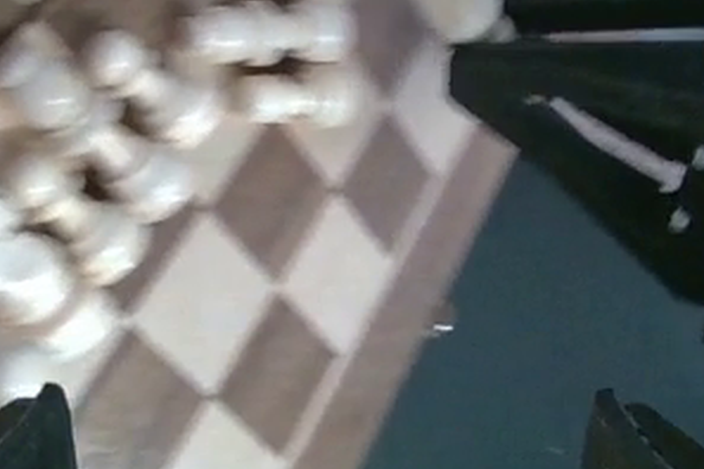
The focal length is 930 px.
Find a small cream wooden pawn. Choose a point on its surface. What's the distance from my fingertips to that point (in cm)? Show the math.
Where the fingertips would meet: at (332, 450), depth ≈ 9.6 cm
Small cream wooden pawn: at (176, 110), depth ≈ 19.0 cm
Forward = object depth − fingertip depth = 19.0 − 9.6 = 9.4 cm
Right of the fingertips ≈ -3.1 cm
Down from the fingertips ≈ -3.7 cm
Straight-line distance = √(forward² + right² + down²) = √(9.4² + (-3.1)² + (-3.7)²) = 10.6 cm
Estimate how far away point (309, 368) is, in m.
0.232
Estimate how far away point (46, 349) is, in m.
0.167
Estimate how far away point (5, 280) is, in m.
0.159
